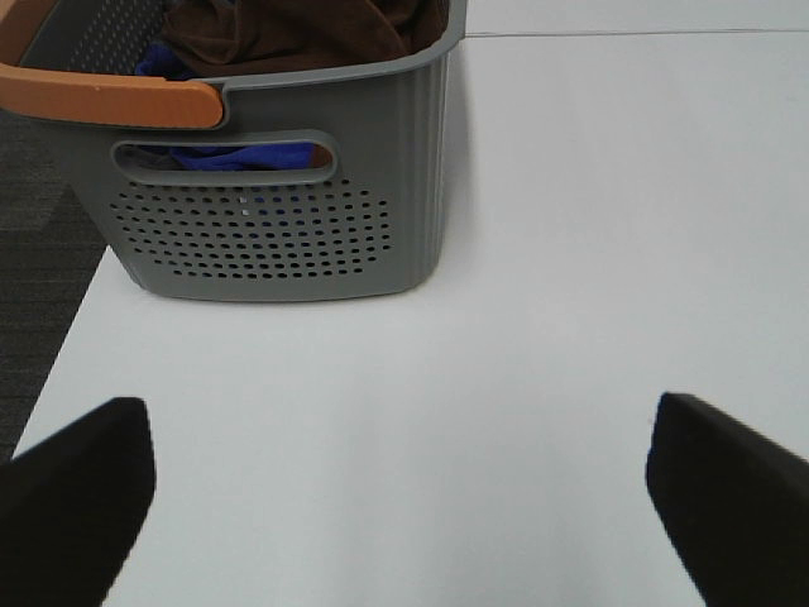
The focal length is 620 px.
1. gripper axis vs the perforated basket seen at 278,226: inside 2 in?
no
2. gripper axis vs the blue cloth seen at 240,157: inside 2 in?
no
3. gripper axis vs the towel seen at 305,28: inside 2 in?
no
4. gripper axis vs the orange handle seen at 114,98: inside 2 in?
no
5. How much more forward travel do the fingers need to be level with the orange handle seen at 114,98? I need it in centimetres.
Roughly 21.7 cm.
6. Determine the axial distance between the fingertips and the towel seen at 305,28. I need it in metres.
0.430 m ahead.
